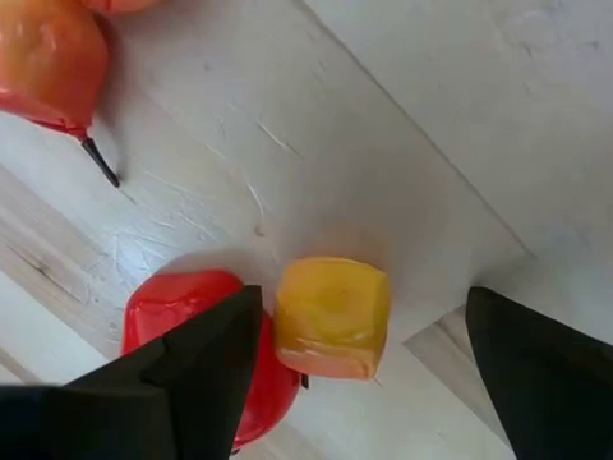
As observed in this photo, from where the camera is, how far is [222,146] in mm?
108

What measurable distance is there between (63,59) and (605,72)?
11.1 centimetres

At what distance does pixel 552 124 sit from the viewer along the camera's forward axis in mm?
87

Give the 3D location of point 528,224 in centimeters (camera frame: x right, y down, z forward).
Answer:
(5.3, -0.1, 9.6)

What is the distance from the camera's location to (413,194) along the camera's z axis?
101 mm

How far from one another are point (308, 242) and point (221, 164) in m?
0.031

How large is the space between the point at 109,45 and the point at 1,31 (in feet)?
0.086

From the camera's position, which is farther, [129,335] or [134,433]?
[129,335]

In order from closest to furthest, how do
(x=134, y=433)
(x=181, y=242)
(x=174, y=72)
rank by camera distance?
(x=134, y=433), (x=174, y=72), (x=181, y=242)

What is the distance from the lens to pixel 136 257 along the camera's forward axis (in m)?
0.131

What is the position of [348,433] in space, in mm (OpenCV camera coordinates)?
(14, 69, 140)

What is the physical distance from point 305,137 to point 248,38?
0.026m

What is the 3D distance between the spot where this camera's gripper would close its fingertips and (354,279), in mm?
9

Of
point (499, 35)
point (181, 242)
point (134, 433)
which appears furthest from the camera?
point (181, 242)

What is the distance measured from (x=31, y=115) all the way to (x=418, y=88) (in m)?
0.087

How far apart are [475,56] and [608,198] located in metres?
0.044

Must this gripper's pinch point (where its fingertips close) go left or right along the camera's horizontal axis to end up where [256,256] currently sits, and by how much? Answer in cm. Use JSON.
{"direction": "left", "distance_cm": 3.0}

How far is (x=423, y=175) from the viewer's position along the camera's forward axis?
98 millimetres

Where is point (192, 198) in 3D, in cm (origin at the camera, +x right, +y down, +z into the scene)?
(-3.2, -0.9, 11.7)

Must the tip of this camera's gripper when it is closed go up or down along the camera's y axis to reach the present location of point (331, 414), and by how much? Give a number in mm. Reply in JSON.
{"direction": "down", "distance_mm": 42}

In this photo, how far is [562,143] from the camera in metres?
0.088

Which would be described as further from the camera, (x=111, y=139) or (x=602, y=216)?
(x=111, y=139)

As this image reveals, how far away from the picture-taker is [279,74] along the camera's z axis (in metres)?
0.097

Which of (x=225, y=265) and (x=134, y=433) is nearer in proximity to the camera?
(x=134, y=433)

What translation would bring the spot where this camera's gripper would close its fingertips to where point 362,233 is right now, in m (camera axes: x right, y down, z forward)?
(-0.002, -0.018, 0.000)

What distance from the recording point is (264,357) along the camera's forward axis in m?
0.114

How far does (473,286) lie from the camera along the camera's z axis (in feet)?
0.345
